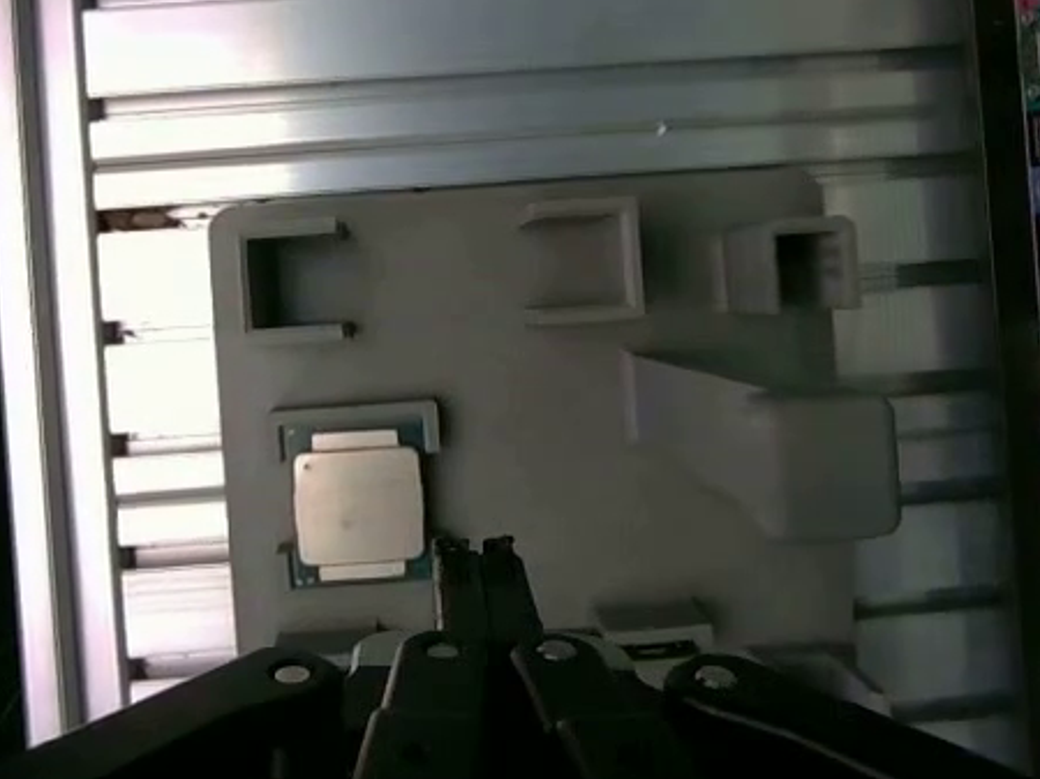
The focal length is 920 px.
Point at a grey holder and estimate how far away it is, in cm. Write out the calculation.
Position in the image: (805, 461)
Edges: (749, 514), (769, 391)
Size in pixels = √((769 - 749)² + (514 - 391)²) = 125 px
True size ≈ 2.6 cm
Distance from the camera = focal length × true size / size in pixels = 920 × 2.6 / 125 = 19.1 cm
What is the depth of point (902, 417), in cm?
32.9
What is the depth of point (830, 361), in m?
0.326
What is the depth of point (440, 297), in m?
0.321
